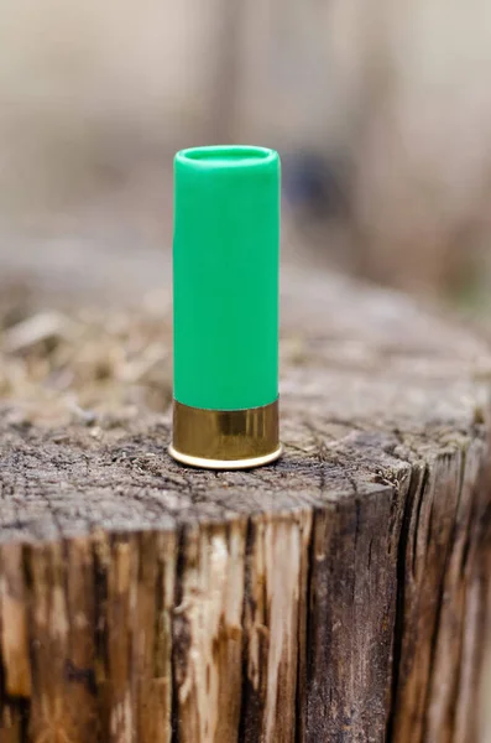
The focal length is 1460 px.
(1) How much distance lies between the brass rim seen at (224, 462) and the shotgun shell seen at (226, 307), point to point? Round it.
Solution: 3cm
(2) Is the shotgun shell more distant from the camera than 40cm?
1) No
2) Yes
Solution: 1
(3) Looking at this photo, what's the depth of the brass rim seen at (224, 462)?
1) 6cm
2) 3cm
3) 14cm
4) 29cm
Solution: 4
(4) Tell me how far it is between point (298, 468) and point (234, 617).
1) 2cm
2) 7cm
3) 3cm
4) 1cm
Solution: 3
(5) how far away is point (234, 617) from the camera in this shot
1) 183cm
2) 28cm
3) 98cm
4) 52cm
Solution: 2
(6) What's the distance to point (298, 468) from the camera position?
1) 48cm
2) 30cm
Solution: 2
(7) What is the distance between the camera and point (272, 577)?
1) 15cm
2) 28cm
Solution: 2
